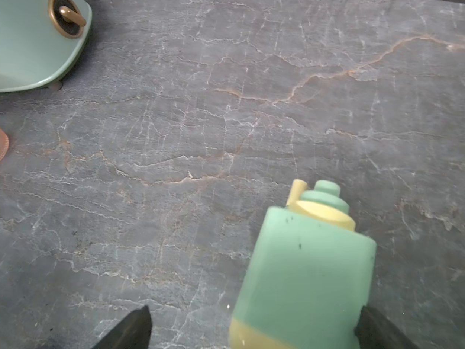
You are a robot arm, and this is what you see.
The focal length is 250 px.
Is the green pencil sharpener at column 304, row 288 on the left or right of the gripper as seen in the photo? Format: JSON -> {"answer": "right"}
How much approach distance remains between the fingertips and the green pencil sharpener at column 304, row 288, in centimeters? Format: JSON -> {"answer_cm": 1}
